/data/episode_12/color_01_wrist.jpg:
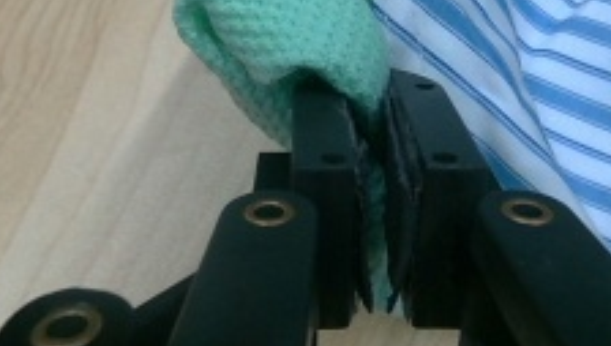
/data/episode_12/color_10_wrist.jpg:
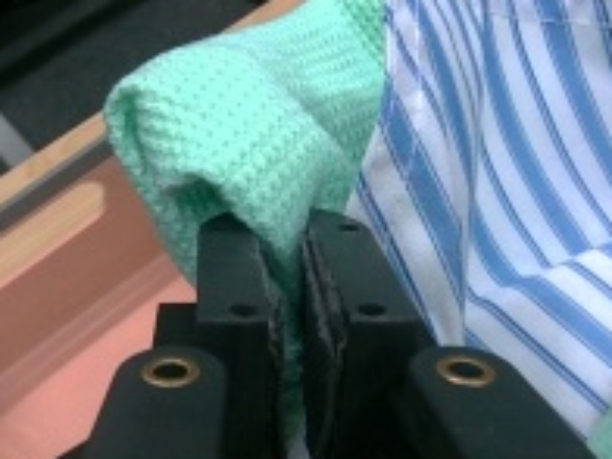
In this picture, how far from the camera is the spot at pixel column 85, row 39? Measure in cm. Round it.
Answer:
184
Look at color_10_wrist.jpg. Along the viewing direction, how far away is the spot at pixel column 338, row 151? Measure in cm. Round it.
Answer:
11
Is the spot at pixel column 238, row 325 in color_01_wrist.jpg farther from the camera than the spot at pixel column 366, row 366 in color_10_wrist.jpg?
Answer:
No
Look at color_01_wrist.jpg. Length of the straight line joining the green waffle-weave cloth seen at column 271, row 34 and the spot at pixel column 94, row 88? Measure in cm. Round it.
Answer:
10
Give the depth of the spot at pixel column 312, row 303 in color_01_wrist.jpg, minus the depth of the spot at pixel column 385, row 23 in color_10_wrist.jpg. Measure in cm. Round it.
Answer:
-6
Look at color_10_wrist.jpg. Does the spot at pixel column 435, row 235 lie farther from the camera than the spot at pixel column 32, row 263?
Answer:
No
